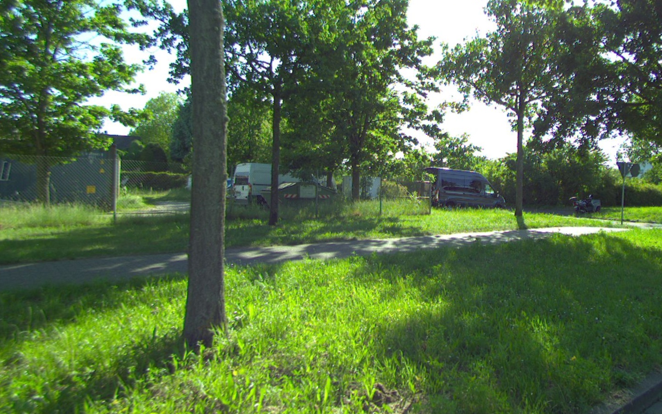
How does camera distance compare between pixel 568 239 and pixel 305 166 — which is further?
pixel 305 166

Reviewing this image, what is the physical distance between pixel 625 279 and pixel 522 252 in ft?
7.90

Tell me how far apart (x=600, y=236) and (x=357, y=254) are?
24.1 feet

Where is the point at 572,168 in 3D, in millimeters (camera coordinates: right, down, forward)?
(20615, -3114, 38834)

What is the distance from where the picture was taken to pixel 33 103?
1390 cm

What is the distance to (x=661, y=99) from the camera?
28.0 feet

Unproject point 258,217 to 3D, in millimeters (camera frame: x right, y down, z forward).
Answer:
(-2267, 329, 15278)

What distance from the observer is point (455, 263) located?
810 centimetres

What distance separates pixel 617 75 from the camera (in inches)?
475

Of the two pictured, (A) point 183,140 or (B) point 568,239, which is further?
(A) point 183,140

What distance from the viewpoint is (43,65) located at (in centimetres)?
1354

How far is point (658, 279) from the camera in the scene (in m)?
6.94

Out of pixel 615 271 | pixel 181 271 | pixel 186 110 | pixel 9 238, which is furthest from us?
pixel 186 110

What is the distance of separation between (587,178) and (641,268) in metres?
34.8

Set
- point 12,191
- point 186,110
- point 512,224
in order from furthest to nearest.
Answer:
point 186,110
point 12,191
point 512,224

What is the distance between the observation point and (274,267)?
6952mm

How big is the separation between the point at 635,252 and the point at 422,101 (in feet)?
45.0

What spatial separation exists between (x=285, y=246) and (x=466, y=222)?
7536mm

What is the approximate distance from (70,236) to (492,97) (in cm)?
1471

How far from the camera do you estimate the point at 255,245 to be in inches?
386

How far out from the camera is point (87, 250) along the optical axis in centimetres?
860

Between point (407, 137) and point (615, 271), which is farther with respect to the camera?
point (407, 137)

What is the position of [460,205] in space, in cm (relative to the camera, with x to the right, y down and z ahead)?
(652, -8, 2324)
